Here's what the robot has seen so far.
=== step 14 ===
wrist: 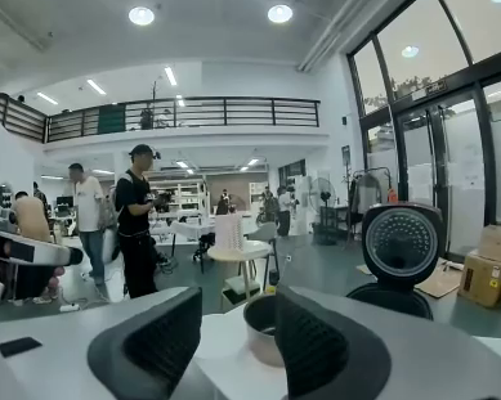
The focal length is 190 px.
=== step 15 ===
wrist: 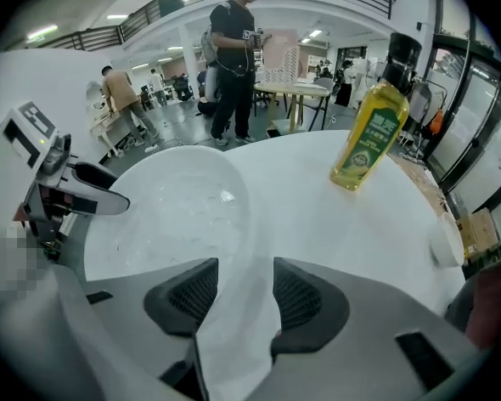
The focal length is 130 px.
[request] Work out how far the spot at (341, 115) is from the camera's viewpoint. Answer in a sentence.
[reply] The camera's distance to the spot at (341, 115) comes out to 2.19 metres.
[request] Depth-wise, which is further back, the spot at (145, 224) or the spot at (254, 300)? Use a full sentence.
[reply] When the spot at (145, 224) and the spot at (254, 300) are compared by camera distance, the farther is the spot at (145, 224).
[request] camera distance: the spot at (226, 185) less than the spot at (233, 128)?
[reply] Yes
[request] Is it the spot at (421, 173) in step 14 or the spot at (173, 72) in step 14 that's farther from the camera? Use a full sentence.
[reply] As for the spot at (421, 173) in step 14 and the spot at (173, 72) in step 14, the farther away is the spot at (173, 72) in step 14.
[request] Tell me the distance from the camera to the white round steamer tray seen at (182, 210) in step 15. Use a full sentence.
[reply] The depth at the white round steamer tray seen at (182, 210) in step 15 is 0.14 metres.
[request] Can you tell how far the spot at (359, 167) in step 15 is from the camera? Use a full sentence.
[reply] From where the picture was taken, the spot at (359, 167) in step 15 is about 0.14 metres away.
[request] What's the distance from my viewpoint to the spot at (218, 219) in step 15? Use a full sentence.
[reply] By my estimate, the spot at (218, 219) in step 15 is 0.14 metres from the camera.
